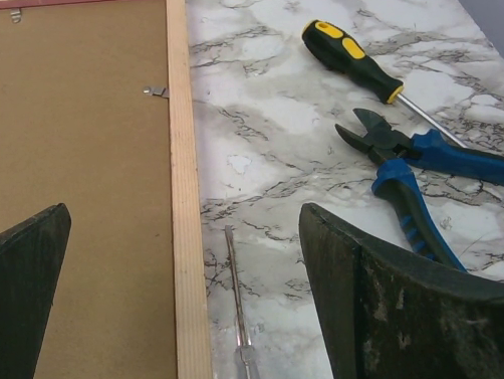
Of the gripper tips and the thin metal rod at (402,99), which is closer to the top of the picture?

The thin metal rod at (402,99).

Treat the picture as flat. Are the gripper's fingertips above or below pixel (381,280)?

Above.

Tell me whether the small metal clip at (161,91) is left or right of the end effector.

Left.

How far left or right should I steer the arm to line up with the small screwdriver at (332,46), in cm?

10 centimeters right.

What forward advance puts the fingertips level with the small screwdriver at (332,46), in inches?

6 inches.

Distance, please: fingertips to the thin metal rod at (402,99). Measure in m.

0.20 meters.

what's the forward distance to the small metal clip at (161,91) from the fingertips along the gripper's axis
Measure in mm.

136 millimeters.

